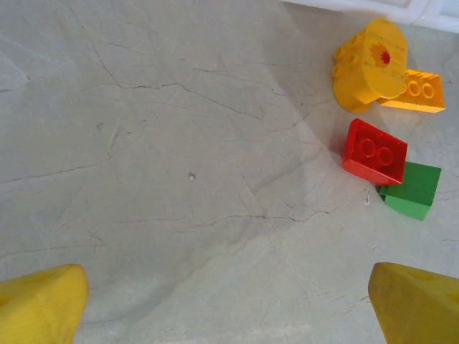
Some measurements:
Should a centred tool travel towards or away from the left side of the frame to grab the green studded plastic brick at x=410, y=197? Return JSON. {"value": "away from"}
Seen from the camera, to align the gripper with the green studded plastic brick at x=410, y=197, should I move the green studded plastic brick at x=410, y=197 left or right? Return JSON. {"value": "left"}
